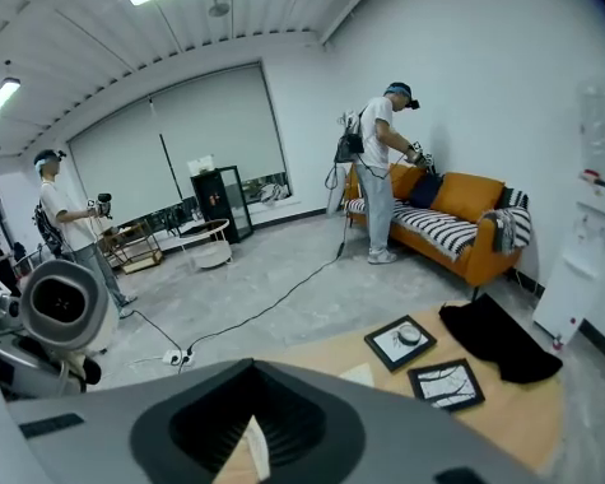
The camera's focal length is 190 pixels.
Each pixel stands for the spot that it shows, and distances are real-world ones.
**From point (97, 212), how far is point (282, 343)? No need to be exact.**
1.7 meters

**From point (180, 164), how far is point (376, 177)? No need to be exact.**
2.6 meters

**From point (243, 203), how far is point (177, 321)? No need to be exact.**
1.9 meters

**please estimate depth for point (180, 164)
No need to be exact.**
2.5 meters

